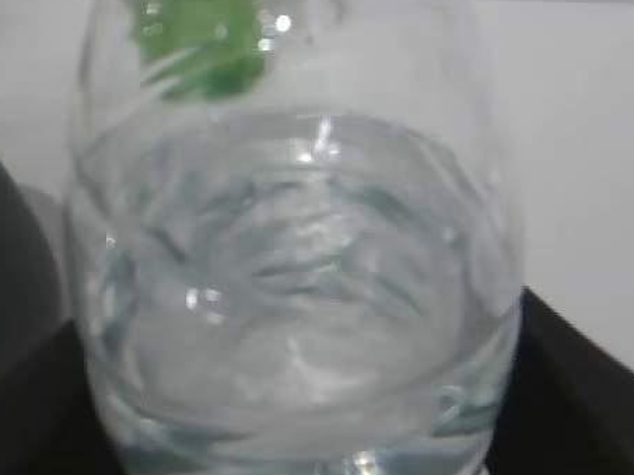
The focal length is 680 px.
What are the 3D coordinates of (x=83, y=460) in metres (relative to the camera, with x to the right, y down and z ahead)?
(-0.029, 0.027, 0.089)

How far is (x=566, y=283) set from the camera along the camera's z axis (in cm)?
21.7

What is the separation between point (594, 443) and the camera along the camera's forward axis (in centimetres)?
7.2

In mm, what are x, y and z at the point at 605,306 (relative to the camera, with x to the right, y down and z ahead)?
(87, 21, 211)

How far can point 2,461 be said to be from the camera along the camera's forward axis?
7.0cm

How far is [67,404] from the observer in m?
0.083

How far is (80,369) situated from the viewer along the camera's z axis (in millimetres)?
89

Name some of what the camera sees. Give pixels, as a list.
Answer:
- cestbon (291,245)

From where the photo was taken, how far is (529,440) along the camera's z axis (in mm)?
92

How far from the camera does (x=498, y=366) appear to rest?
102 mm

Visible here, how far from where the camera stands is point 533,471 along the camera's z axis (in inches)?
3.61
